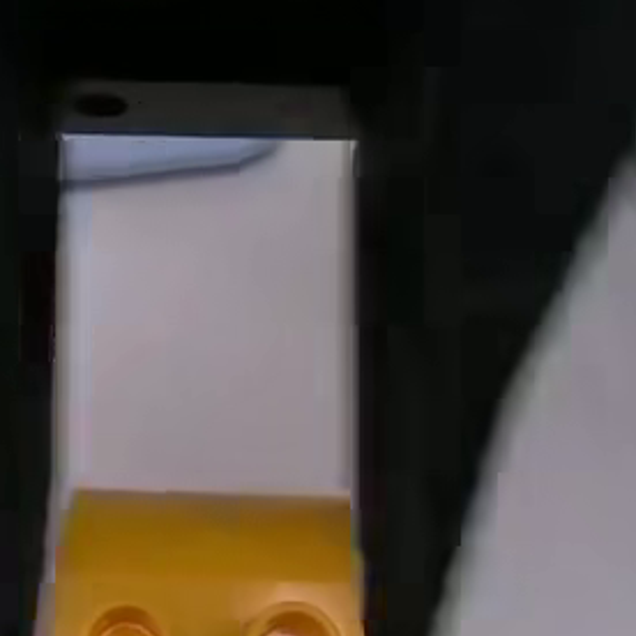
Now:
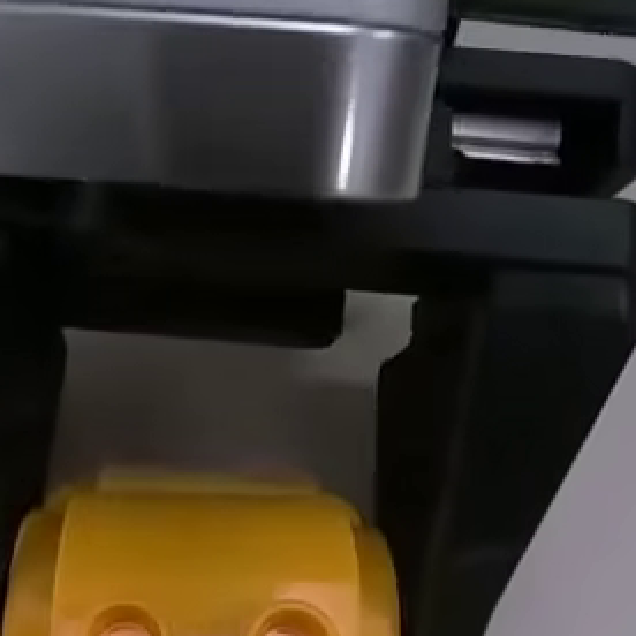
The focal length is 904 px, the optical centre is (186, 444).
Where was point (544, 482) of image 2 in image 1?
moved
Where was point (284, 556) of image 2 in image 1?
moved
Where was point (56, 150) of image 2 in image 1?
moved
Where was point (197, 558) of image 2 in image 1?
moved
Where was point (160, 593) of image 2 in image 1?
moved
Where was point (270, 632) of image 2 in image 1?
moved
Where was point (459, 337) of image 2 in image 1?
moved
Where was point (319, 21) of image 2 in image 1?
moved
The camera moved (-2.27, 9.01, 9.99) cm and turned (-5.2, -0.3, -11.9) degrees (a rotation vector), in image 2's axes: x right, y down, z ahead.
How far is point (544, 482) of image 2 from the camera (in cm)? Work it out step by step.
In image 1: it moved, so can't triangulate
Estimated depth ≈ 11.2 cm
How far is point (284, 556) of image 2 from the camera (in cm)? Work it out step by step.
In image 1: it moved, so can't triangulate
Estimated depth ≈ 9.6 cm
